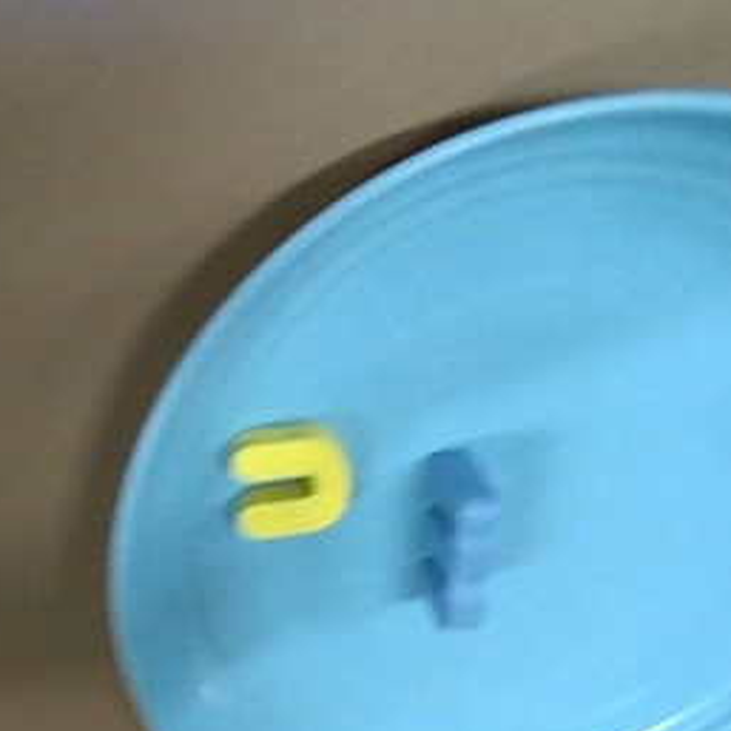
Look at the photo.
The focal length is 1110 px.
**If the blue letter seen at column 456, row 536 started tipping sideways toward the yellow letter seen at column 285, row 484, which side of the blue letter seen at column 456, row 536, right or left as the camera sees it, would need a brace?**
left

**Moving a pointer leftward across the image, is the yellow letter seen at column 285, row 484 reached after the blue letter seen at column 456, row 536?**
yes

